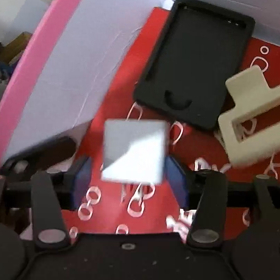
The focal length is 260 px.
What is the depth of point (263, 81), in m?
0.140
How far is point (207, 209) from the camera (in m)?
0.069
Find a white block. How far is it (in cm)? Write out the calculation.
Position in the image: (134, 151)
Edges: (102, 149), (167, 153)
Size in pixels = sqrt((167 - 102)**2 + (153 - 149)**2) = 65 px
True size ~ 3.9 cm
Depth = focal length * true size / size in pixels = 260 * 3.9 / 65 = 15.6 cm
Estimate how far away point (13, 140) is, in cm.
13.7
